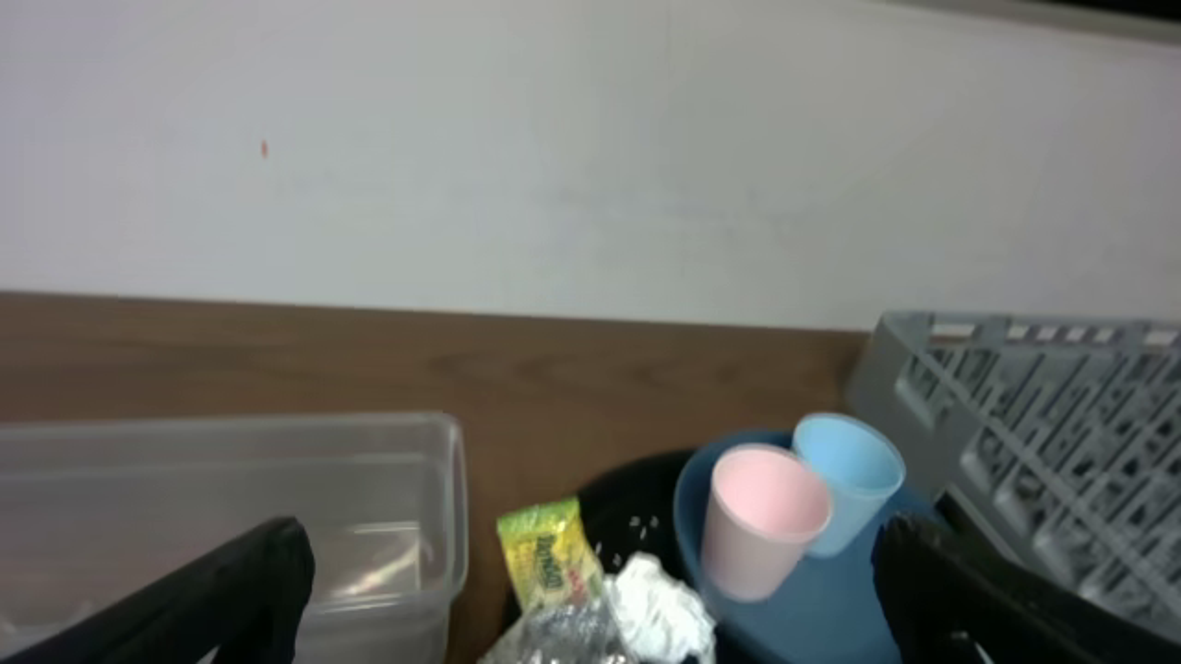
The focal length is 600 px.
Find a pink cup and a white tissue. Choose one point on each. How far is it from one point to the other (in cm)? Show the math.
Pink cup: pixel (768, 513), depth ≈ 40.0 cm
White tissue: pixel (667, 624), depth ≈ 36.6 cm
Difference across the image ≈ 9.2 cm
Depth difference = 40.0 - 36.6 = 3.4 cm
Distance = sqrt(difference across the image^2 + depth difference^2) = sqrt(9.2^2 + 3.4^2) = 9.8 cm
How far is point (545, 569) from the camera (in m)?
0.378
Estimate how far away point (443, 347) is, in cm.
60.7
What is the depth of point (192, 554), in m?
0.384
